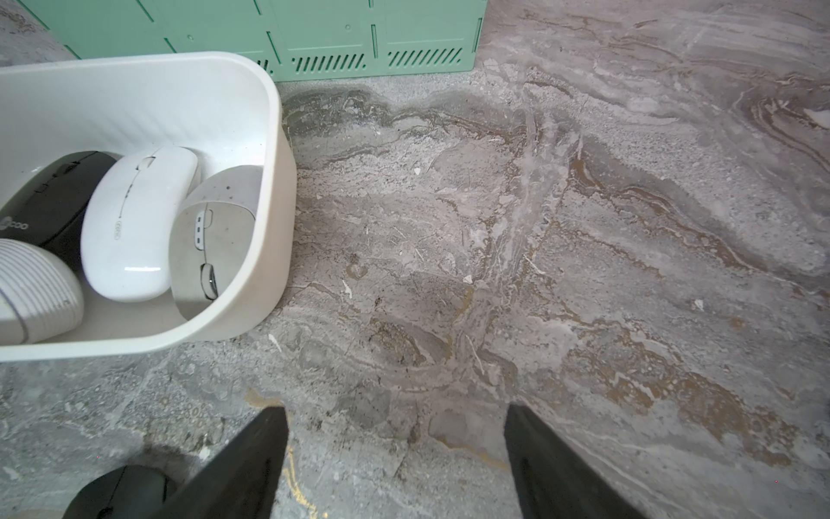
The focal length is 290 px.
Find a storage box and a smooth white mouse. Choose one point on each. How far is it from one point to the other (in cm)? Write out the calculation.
Storage box: pixel (200, 101), depth ≈ 20.4 cm
Smooth white mouse: pixel (142, 190), depth ≈ 19.2 cm
Offset in the image plane ≈ 6.7 cm
Depth offset = 20.4 − 19.2 = 1.2 cm
Straight-line distance = √(offset in the image plane² + depth offset²) = √(6.7² + 1.2²) = 6.8 cm
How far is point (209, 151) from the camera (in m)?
0.233
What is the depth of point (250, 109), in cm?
20.4
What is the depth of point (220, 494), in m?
0.060
